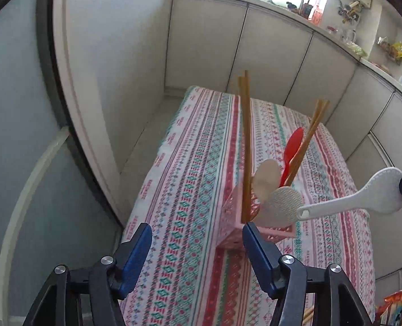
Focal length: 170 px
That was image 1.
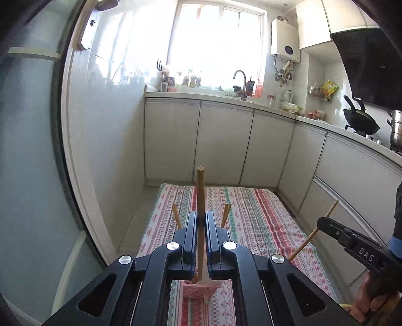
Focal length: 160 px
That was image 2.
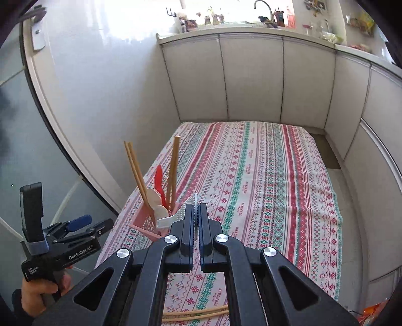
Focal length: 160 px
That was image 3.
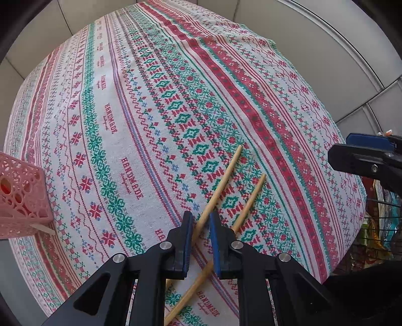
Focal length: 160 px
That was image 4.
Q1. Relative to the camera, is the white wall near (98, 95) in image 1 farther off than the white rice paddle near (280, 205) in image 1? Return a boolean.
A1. True

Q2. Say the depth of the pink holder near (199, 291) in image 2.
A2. ~26.0 cm

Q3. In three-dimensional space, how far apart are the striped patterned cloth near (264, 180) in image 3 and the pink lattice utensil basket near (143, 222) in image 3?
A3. ~33.3 cm

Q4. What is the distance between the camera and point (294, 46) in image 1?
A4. ~74.7 cm

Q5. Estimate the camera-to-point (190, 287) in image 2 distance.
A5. ~24.8 cm

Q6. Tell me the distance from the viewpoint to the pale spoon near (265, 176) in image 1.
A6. ~19.6 cm

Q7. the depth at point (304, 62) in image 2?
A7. ~107.0 cm

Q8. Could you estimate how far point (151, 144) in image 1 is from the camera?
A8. ~81.6 cm

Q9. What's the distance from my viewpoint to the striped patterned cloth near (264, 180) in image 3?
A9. ~40.7 cm

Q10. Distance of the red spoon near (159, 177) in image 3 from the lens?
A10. ~25.7 cm

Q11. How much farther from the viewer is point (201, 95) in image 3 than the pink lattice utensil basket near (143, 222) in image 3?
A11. ~74.5 cm

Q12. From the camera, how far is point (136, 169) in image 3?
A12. ~28.0 cm

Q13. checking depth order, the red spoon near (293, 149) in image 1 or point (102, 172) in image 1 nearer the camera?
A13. The red spoon near (293, 149) in image 1

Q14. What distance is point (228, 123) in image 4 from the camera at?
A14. ~14.2 cm

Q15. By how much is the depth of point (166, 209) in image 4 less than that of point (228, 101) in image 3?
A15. 89.4 cm

